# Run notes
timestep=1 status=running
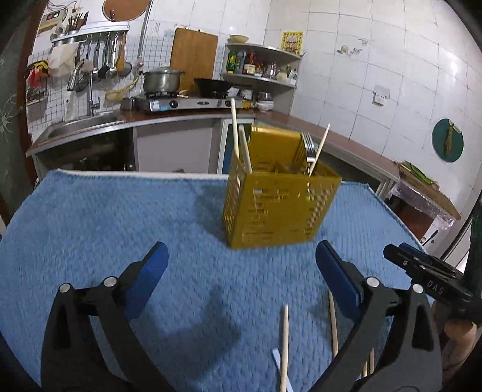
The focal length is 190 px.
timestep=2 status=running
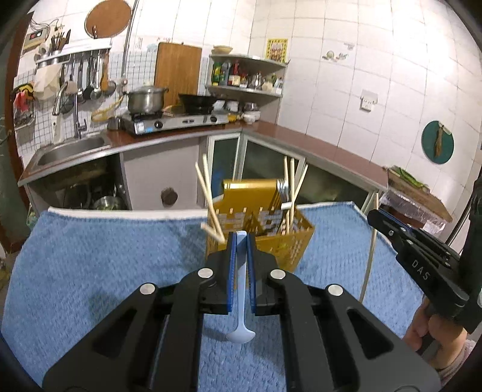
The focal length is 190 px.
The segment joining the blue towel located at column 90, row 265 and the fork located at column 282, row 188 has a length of 38.6 centimetres.
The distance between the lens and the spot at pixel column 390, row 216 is 14.7 centimetres.
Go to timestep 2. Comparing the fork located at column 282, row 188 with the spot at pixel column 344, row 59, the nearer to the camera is the fork located at column 282, row 188.
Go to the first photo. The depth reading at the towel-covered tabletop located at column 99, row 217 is 25.6 centimetres.
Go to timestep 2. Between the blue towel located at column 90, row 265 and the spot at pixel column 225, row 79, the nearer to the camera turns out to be the blue towel located at column 90, row 265.
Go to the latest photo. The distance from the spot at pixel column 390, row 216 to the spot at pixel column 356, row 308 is 14.9 centimetres.
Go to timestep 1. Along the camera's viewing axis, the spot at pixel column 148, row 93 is 95.0 centimetres out.
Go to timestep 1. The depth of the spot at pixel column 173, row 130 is 101.0 centimetres.
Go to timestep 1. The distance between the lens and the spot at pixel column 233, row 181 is 25.0 centimetres.
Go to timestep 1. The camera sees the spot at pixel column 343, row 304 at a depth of 6.7 centimetres.
